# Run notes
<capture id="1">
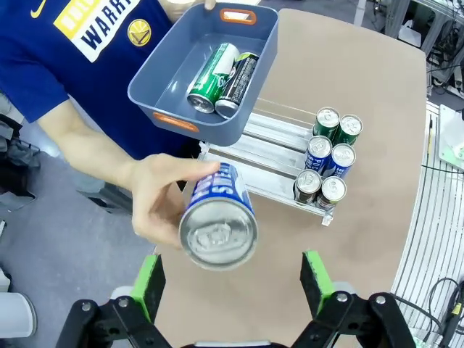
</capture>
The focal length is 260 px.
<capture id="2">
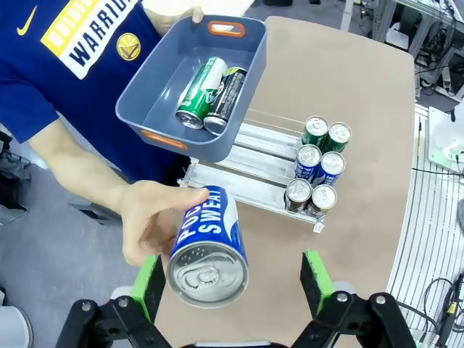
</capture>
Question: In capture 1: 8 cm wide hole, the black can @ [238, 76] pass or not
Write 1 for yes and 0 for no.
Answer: 1

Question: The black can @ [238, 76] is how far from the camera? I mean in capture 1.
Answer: 40.6 cm.

